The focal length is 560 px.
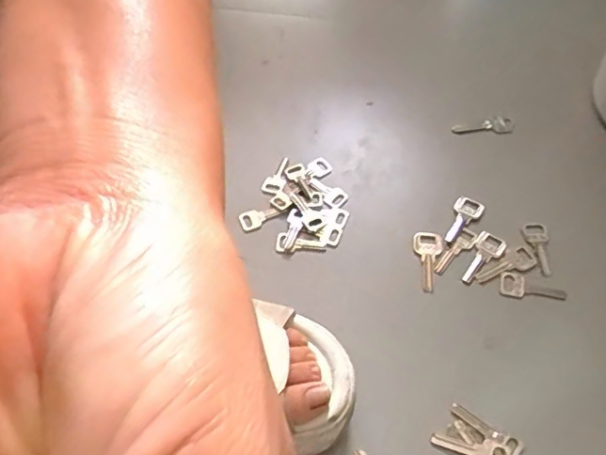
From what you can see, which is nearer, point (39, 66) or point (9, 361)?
point (9, 361)

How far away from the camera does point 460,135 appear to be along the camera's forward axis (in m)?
0.529

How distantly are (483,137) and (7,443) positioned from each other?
1.658 feet

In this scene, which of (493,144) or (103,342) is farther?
(493,144)

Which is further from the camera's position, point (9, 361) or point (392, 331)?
point (392, 331)

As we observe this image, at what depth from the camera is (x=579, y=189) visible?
48.9cm

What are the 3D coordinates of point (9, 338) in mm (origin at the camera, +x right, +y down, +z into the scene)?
(-48, 18, 91)

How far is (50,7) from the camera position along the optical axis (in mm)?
130

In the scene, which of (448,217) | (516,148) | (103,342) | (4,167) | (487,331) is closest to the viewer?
(103,342)

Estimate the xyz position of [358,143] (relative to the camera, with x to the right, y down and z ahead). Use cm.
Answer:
(5.3, -7.9, 52.6)

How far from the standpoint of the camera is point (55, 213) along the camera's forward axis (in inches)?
3.97

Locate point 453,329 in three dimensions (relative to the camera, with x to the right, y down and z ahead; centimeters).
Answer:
(11.6, 7.9, 43.4)

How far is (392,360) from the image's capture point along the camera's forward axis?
0.466 m

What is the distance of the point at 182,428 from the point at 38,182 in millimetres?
59

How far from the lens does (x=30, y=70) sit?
122 millimetres

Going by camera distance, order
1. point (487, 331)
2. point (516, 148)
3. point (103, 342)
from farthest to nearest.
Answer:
point (516, 148) > point (487, 331) > point (103, 342)

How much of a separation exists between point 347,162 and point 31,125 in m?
0.419

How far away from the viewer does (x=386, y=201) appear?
491 millimetres

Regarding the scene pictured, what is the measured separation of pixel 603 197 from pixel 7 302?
50.0cm

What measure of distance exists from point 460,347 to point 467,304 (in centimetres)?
3.4

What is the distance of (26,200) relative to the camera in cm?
10.6

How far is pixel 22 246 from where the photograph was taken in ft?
0.318

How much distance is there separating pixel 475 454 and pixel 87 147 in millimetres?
346
